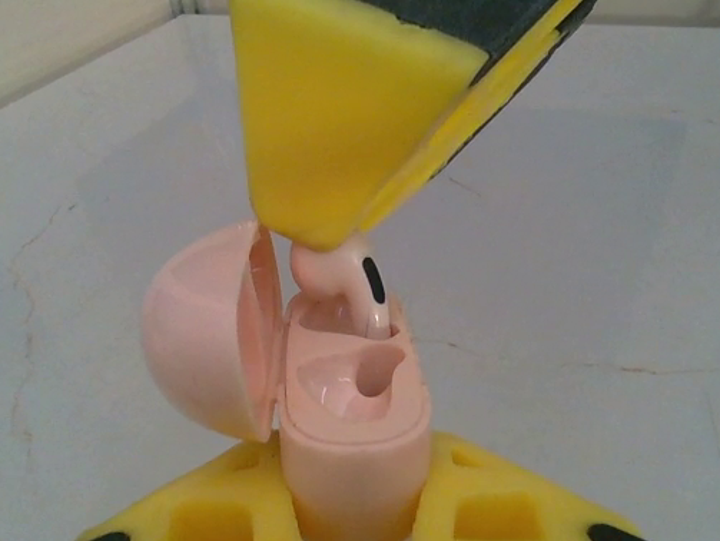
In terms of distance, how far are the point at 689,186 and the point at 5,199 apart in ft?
1.51

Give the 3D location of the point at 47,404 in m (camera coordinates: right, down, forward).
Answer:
(-0.142, 0.061, 0.254)

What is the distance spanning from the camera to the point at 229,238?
83 mm

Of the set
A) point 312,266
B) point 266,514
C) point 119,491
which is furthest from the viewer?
point 119,491

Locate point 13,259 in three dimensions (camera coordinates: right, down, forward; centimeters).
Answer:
(-21.6, -0.7, 34.4)

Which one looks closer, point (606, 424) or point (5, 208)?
point (606, 424)

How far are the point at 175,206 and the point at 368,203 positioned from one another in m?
0.32

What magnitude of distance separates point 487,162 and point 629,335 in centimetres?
16.2

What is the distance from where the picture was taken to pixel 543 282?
28.1 centimetres

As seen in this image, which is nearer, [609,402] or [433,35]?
[433,35]

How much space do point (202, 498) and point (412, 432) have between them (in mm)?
27

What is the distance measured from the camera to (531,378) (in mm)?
239

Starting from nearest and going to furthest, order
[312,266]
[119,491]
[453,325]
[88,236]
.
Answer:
[312,266]
[119,491]
[453,325]
[88,236]

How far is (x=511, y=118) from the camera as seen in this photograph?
0.42 m

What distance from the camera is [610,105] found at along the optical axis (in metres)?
0.42

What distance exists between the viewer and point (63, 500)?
0.22 meters

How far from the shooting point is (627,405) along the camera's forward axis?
22.4 centimetres

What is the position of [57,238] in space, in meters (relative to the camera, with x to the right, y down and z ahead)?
(-0.195, -0.021, 0.357)

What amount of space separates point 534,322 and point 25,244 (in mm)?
315

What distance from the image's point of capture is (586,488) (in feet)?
0.66

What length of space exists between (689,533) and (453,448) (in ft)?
0.50

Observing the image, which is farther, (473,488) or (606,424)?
(606,424)

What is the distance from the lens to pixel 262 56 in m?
0.07
